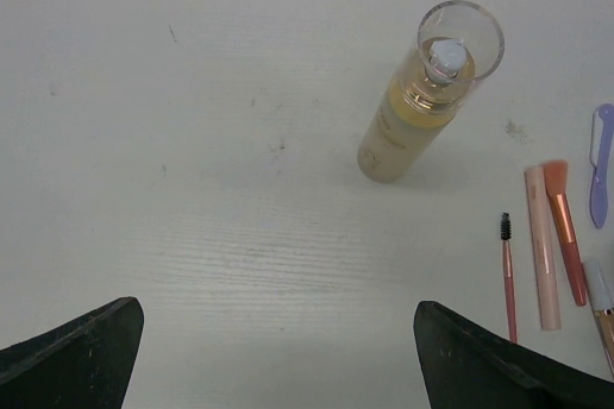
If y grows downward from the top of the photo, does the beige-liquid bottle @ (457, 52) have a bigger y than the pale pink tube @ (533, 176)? no
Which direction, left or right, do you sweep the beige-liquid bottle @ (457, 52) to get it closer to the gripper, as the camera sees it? left
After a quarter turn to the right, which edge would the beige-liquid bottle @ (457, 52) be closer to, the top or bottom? bottom
